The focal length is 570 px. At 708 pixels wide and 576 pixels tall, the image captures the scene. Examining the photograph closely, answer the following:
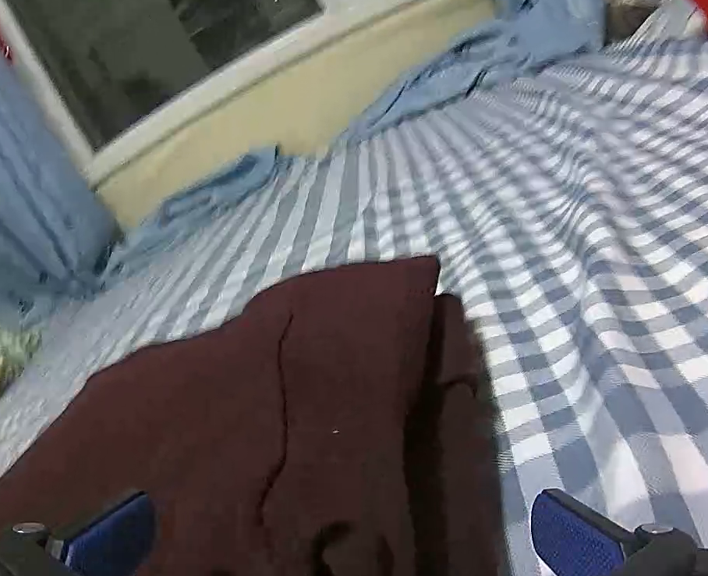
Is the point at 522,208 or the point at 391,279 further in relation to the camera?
the point at 522,208

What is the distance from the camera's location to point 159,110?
1.519 meters

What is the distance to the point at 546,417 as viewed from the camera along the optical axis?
0.762 ft

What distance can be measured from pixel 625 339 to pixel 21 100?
5.006 ft

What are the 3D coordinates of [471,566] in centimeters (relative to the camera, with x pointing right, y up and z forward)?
(3.6, -8.4, 16.0)

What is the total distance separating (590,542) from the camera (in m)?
0.097

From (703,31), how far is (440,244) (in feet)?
1.790

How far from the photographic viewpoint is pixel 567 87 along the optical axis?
74.0 centimetres

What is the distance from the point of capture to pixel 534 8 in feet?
3.428

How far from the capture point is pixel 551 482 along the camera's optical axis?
0.195 metres

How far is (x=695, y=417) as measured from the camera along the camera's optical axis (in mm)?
188

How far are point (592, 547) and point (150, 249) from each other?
137.1 cm

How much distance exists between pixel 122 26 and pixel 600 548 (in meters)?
1.718

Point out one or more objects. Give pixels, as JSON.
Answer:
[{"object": "garment", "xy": [272, 439]}]

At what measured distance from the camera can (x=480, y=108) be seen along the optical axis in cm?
91.3

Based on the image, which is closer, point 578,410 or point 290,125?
point 578,410

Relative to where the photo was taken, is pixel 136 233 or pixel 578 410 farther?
pixel 136 233

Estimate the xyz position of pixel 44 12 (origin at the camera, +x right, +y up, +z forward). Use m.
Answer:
(-0.905, 0.849, 1.410)
